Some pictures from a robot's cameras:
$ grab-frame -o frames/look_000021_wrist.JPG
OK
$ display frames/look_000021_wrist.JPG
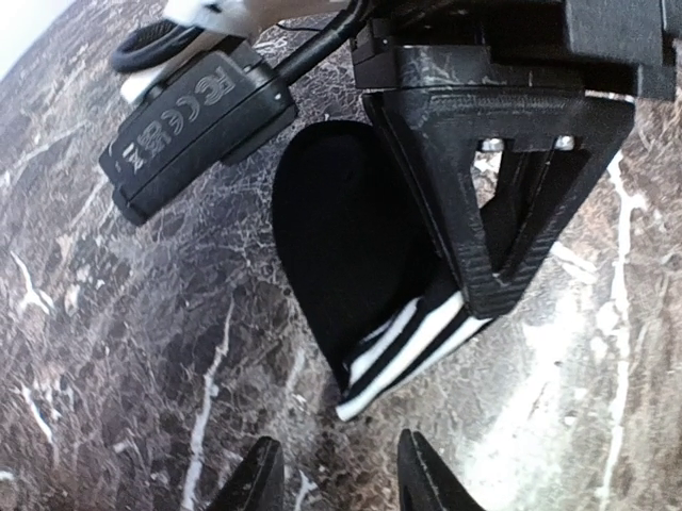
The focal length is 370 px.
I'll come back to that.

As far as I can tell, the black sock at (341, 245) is 14.4 centimeters from the camera.
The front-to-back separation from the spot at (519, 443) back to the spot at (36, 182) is 8.6 centimeters.
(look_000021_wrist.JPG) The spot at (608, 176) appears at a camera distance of 14.2 centimeters.
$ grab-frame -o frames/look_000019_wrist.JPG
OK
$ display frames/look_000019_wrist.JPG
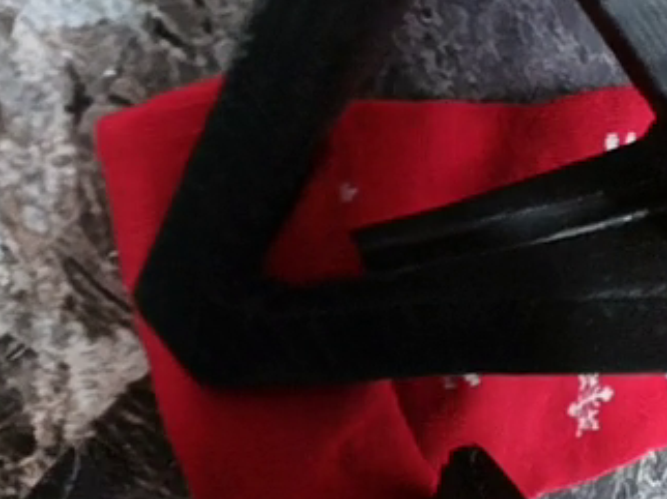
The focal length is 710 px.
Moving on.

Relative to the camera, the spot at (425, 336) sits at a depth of 6.7 centimeters.
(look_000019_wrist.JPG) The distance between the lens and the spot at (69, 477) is 8.3 centimeters.
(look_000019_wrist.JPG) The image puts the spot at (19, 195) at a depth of 8.6 centimeters.
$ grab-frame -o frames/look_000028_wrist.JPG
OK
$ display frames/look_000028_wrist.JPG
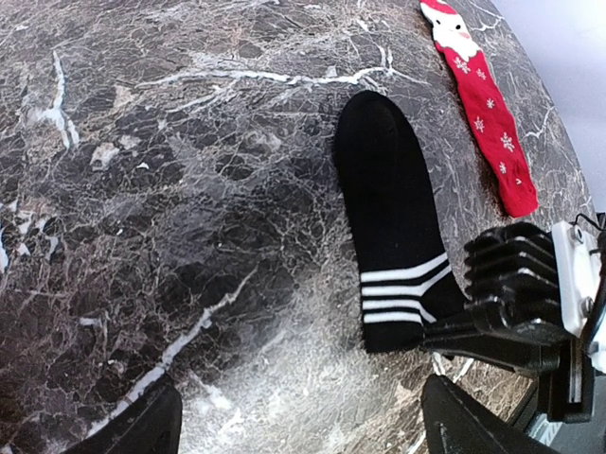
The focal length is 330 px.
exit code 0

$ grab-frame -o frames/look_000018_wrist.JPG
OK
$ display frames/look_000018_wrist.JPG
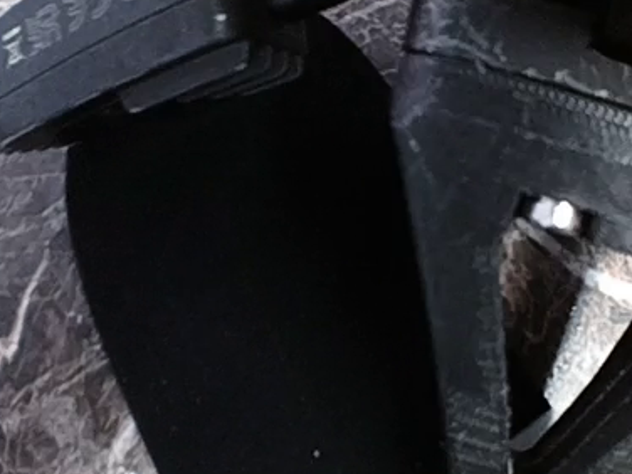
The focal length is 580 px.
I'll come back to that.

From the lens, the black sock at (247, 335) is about 10.7 centimeters away.
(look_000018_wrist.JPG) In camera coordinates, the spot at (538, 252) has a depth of 11.8 centimeters.
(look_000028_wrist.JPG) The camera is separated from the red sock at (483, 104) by 26.5 centimeters.
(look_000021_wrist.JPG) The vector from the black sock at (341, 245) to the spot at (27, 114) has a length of 32.3 centimeters.
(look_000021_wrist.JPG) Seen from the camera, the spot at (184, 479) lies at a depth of 12.5 centimeters.
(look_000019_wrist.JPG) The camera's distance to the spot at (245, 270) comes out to 7.4 centimeters.
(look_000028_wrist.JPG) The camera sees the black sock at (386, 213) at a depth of 20.0 centimeters.
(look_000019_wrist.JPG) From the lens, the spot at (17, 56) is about 8.2 centimeters away.
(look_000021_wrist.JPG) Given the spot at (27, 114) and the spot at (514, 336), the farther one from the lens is the spot at (27, 114).
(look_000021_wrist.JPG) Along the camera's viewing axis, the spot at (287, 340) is 14.0 centimeters out.
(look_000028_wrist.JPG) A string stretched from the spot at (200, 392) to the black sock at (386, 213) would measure 15.0 centimeters.
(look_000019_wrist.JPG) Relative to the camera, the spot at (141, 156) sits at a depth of 8.6 centimeters.
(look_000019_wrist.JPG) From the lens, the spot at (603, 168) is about 7.7 centimeters away.
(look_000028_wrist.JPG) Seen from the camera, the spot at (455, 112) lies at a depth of 25.8 centimeters.
